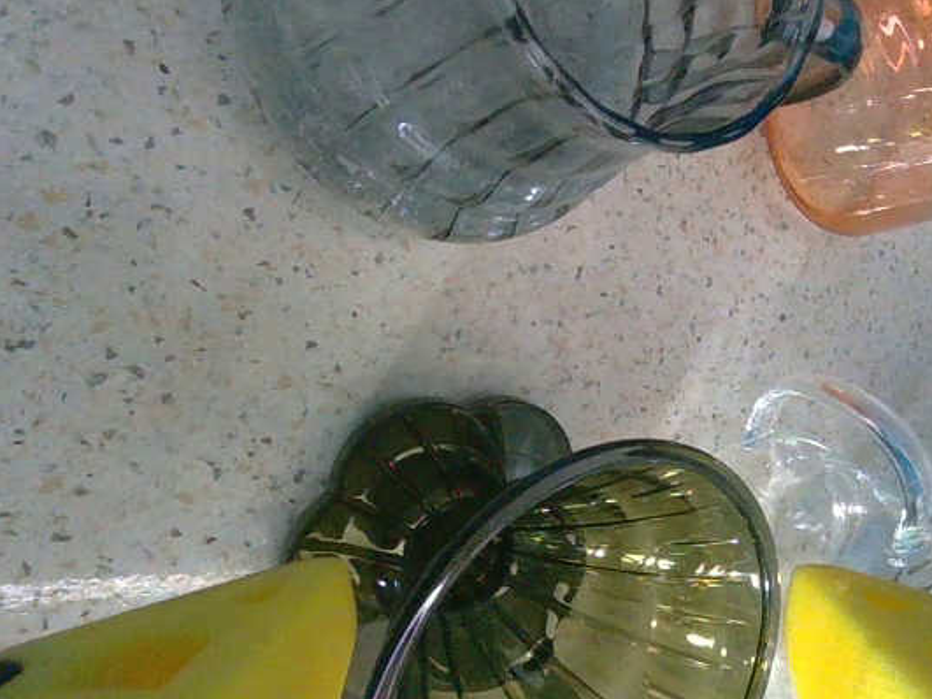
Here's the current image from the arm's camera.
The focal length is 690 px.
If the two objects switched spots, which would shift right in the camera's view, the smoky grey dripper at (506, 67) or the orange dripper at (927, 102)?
the smoky grey dripper
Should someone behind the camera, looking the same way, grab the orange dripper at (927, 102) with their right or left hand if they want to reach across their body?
left
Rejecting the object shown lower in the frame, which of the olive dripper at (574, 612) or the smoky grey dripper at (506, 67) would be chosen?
the smoky grey dripper
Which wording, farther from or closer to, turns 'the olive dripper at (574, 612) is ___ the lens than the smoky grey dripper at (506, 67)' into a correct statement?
farther from
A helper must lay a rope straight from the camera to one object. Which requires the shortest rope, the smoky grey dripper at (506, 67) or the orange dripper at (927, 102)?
the smoky grey dripper
